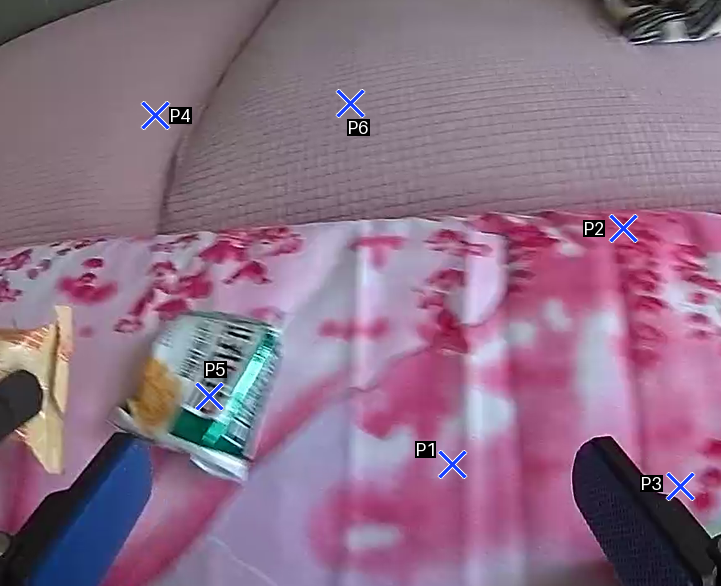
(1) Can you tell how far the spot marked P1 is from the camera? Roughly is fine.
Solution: Approx. 7 inches.
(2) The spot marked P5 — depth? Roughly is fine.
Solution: Approx. 8 inches.
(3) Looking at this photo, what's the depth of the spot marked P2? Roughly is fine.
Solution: Approx. 10 inches.
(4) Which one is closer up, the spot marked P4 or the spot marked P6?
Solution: The spot marked P6.
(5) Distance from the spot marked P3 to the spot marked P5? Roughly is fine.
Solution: Approx. 8 inches.
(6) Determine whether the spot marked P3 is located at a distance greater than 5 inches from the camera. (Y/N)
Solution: Y.
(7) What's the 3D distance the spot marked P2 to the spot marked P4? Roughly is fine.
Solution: Approx. 16 inches.
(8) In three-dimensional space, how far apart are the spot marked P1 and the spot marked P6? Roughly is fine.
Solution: Approx. 10 inches.
